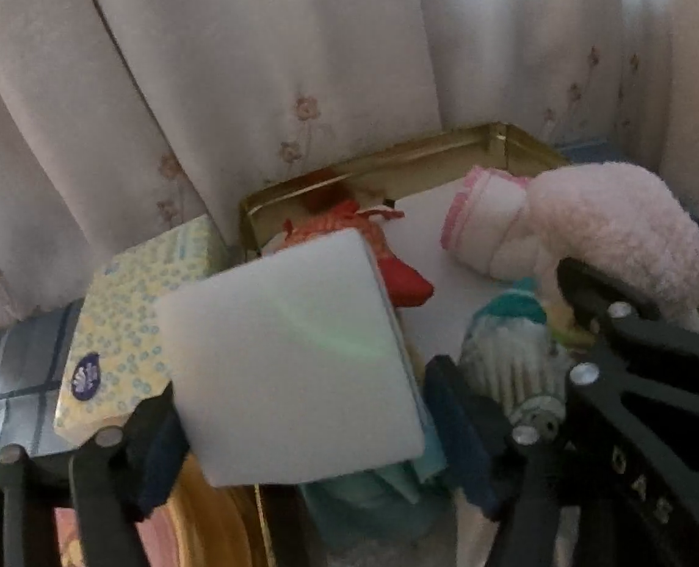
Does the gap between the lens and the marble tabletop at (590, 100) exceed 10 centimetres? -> not visible
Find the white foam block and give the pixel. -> (291, 368)
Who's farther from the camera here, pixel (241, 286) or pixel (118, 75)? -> pixel (118, 75)
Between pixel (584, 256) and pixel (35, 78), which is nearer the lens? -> pixel (584, 256)
